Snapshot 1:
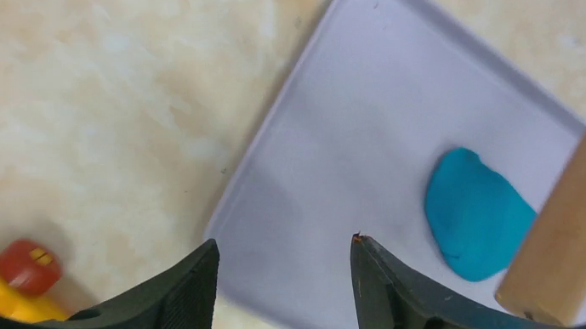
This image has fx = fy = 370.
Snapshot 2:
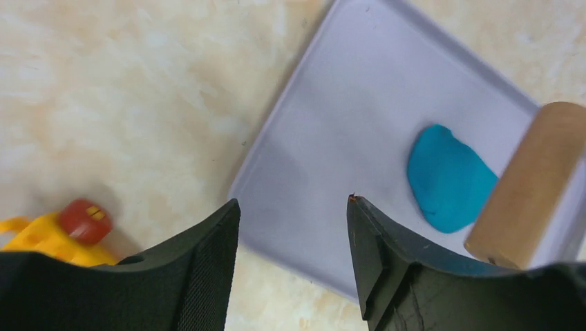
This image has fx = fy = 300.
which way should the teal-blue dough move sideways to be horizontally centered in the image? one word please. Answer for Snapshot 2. Left
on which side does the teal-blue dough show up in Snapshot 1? Right
